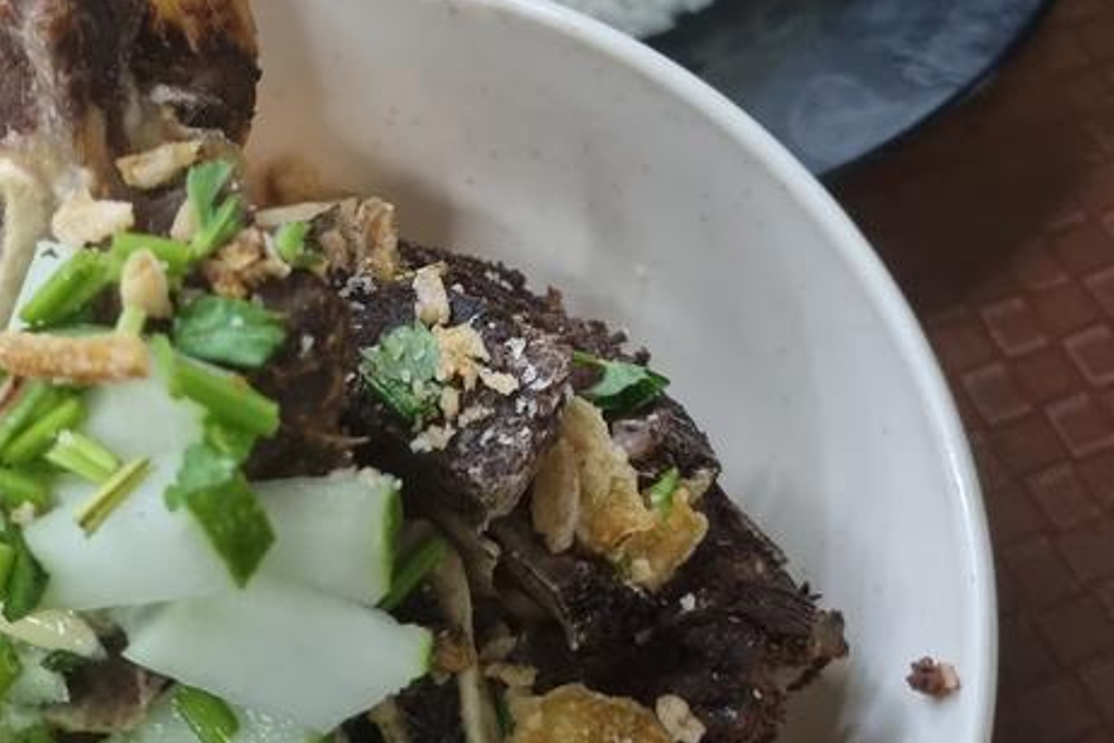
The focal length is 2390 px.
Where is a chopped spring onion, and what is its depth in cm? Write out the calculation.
Location: (223, 507)
Opposite edges: (186, 449), (256, 568)
Apparent size = √((256 − 186)² + (568 − 449)²) = 138 px
True size ≈ 1.3 cm
Depth = focal length × true size ÷ apparent size = 2390 × 1.3 ÷ 138 = 22.5 cm
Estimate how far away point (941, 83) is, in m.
0.400
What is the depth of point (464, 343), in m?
0.271
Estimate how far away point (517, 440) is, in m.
0.263
